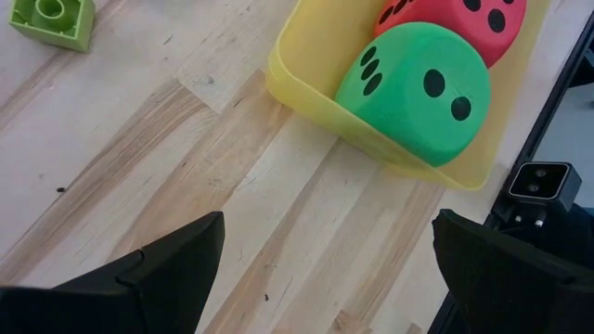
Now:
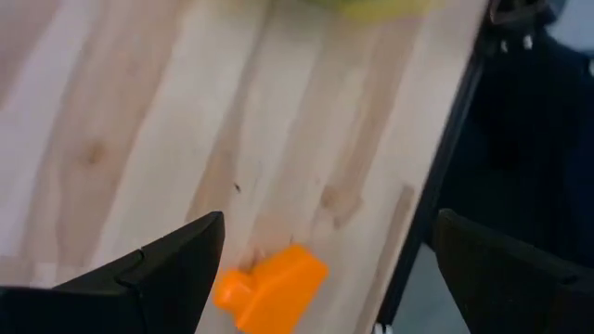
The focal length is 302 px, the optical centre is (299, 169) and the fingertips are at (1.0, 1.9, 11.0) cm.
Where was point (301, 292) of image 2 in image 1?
out of view
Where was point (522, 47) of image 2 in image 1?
[534, 224]
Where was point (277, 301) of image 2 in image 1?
out of view
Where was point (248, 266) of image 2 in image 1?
out of view
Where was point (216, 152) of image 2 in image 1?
[256, 264]
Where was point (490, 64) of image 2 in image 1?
[504, 228]
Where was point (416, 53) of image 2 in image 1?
[441, 207]
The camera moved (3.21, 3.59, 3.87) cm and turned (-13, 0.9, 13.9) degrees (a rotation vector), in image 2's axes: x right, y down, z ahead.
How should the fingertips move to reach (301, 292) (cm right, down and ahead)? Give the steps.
Match in image 1: out of view, so can't triangulate
Depth ≈ 20.9 cm
Right of the camera = (x - centre x) × depth / focal length = (301 - 299) × 20.9 / 302 = 0.1 cm
Down from the camera = (y - centre y) × depth / focal length = (292 - 169) × 20.9 / 302 = 8.5 cm
Offset = (right, down, depth) - fingertips = (0.1, 8.5, 20.9) - (1.0, 1.9, 11.0) = (-0.9, 6.6, 9.9) cm
If I closed now, would that point be between the fingertips? no
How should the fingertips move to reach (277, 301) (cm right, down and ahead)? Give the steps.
Match in image 1: out of view, so can't triangulate
Depth ≈ 20.2 cm
Right of the camera = (x - centre x) × depth / focal length = (277 - 299) × 20.2 / 302 = -1.5 cm
Down from the camera = (y - centre y) × depth / focal length = (301 - 169) × 20.2 / 302 = 8.8 cm
Offset = (right, down, depth) - fingertips = (-1.5, 8.8, 20.2) - (1.0, 1.9, 11.0) = (-2.5, 6.9, 9.2) cm
If I closed now, would that point be between the fingertips? no
